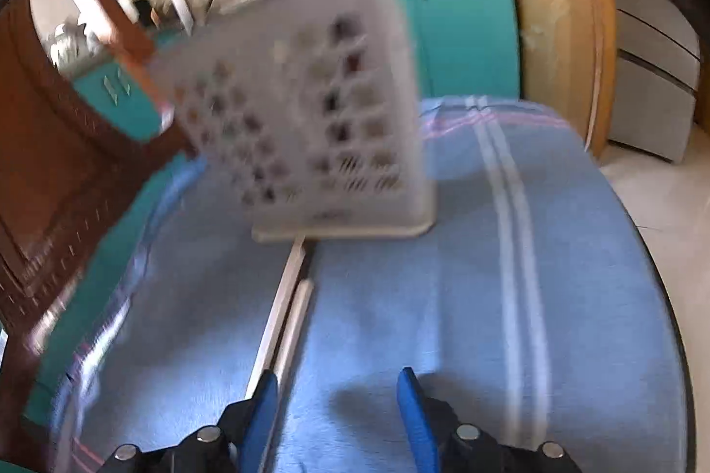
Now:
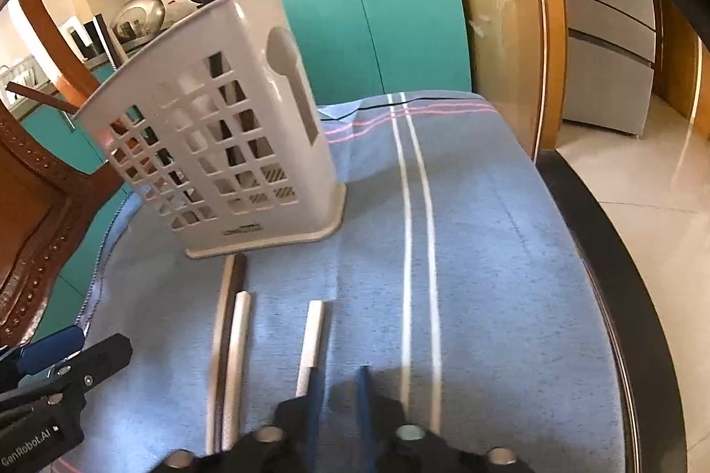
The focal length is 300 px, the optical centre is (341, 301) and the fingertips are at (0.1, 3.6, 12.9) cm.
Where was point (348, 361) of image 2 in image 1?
[448, 366]
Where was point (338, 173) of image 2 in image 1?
[428, 170]
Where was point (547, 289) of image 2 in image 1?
[634, 313]
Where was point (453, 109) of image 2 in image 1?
[533, 120]
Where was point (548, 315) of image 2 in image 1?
[636, 338]
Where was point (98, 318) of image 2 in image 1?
[141, 295]
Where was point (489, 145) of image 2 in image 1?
[573, 164]
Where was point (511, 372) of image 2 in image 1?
[609, 390]
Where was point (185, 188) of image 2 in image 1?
[269, 162]
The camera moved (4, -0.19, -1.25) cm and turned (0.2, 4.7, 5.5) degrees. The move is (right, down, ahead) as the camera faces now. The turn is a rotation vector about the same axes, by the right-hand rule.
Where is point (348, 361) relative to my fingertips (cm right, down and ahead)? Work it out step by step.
Match in image 1: (448, 366)
Lens distortion: too large to triangulate
Depth by eye ≈ 14.2 cm
Right of the camera = (x - centre x) · depth / focal length = (348 - 341) · 14.2 / 300 = 0.3 cm
Down from the camera = (y - centre y) · depth / focal length = (361 - 301) · 14.2 / 300 = 2.8 cm
From the fingertips = (right, down, depth) - fingertips = (0.3, 2.8, 14.2) - (0.1, 3.6, 12.9) = (0.2, -0.8, 1.3) cm
Between the fingers? maybe
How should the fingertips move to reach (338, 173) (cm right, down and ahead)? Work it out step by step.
Match in image 1: (428, 170)
Lens distortion: too large to triangulate
Depth by eye ≈ 22.8 cm
Right of the camera ≈ -0.2 cm
Down from the camera ≈ -10.4 cm
From the fingertips = (right, down, depth) - fingertips = (-0.2, -10.4, 22.8) - (0.1, 3.6, 12.9) = (-0.3, -14.0, 9.9) cm
Between the fingers? no
